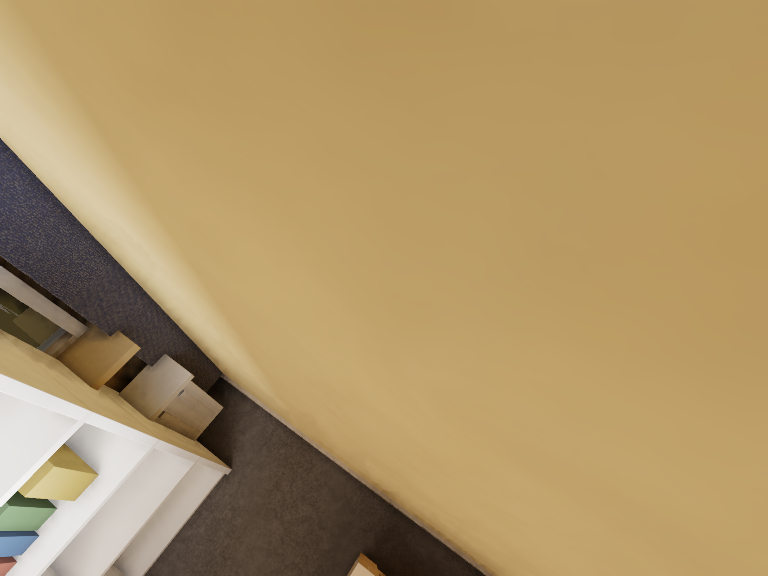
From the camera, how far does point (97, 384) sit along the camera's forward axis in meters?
1.412

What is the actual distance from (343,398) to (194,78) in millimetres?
667

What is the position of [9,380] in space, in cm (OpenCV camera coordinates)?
(-71.3, 17.6, 83.1)

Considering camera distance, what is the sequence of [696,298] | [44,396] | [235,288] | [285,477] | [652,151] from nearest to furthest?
[652,151] < [696,298] < [235,288] < [44,396] < [285,477]

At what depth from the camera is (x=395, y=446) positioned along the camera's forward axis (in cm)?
92.2

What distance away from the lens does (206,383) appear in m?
2.216

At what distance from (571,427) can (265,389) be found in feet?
4.706

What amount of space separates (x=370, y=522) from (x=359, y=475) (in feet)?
0.731

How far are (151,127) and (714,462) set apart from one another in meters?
0.515

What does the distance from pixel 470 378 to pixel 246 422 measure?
7.027ft

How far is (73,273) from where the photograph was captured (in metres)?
1.227

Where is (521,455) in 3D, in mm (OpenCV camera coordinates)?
(154, 188, 490)

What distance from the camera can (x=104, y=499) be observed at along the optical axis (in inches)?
52.34

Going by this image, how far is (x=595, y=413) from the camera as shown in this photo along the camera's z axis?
321mm

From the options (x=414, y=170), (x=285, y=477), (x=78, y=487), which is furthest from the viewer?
(x=285, y=477)

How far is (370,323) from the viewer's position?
0.455 metres

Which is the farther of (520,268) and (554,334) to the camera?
(554,334)

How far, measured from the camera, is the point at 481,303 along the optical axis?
0.299 m

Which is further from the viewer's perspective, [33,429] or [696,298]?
[33,429]

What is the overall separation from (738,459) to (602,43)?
0.857 ft

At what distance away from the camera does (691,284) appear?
0.619 ft

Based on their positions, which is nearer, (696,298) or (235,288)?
(696,298)

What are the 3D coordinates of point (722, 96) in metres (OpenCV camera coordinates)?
(0.102, -0.058, 0.132)
